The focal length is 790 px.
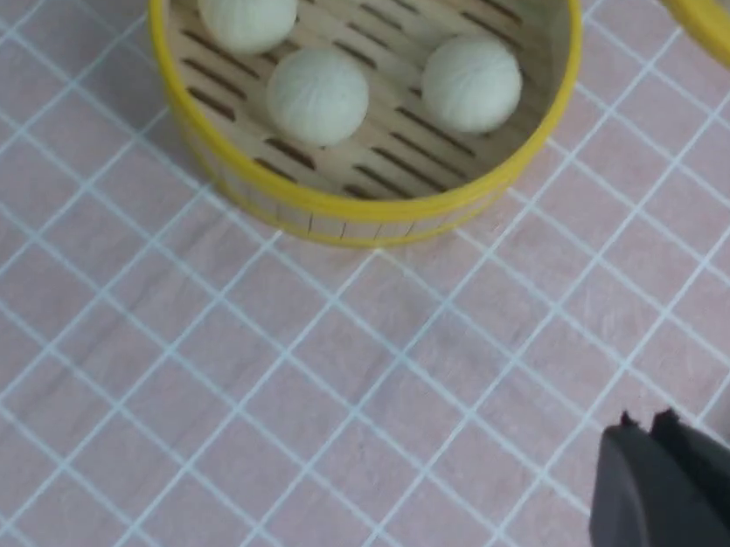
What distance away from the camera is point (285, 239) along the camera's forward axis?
45.0cm

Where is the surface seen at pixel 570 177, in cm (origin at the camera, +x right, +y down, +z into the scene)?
(12.1, -5.7, 47.7)

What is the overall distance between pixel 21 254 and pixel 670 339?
0.367 meters

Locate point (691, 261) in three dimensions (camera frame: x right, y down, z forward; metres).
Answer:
(0.189, -0.007, 0.471)

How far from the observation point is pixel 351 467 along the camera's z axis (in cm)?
42.3

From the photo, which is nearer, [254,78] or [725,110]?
[254,78]

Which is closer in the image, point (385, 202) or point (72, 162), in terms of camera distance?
point (385, 202)

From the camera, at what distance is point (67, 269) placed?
434 mm

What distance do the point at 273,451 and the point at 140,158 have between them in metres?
0.183

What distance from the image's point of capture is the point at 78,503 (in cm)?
40.5

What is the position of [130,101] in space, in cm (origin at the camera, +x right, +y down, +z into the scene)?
(-13.7, -10.0, 46.2)

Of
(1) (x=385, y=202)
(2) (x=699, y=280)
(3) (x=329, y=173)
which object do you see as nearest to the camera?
(1) (x=385, y=202)

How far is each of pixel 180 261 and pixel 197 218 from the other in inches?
1.05

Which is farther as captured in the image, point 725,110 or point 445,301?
point 725,110

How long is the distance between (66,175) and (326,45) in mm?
164

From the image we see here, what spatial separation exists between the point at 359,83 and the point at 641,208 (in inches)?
7.38

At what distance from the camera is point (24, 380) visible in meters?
0.417

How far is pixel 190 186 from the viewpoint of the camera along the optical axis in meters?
0.453

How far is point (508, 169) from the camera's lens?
1.322 feet

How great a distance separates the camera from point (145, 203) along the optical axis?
17.63 inches

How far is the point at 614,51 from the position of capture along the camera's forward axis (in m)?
0.500

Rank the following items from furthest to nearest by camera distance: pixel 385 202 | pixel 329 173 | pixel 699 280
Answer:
pixel 699 280 → pixel 329 173 → pixel 385 202

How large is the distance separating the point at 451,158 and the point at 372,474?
0.578 feet
